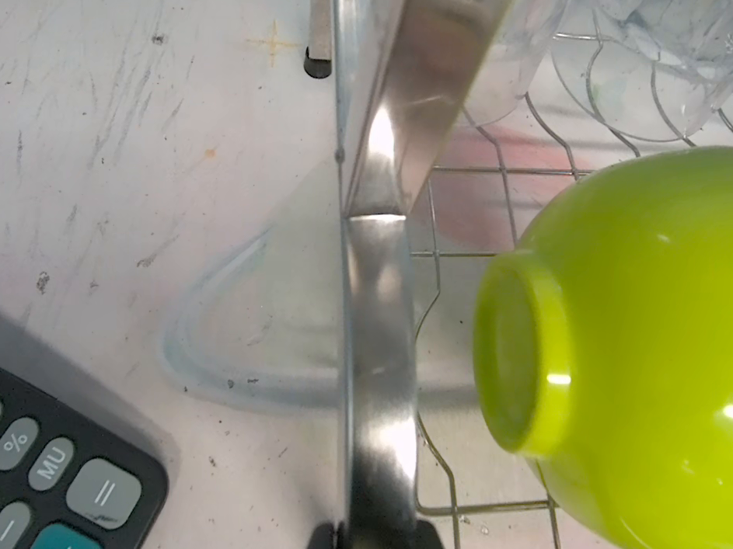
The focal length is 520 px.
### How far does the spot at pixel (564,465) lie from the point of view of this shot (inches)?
4.3

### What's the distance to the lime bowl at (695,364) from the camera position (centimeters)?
9.3

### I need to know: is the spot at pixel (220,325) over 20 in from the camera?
Nope

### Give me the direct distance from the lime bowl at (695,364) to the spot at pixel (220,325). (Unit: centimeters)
18.7

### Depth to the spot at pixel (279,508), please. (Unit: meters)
0.214

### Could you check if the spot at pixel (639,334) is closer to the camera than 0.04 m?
Nope

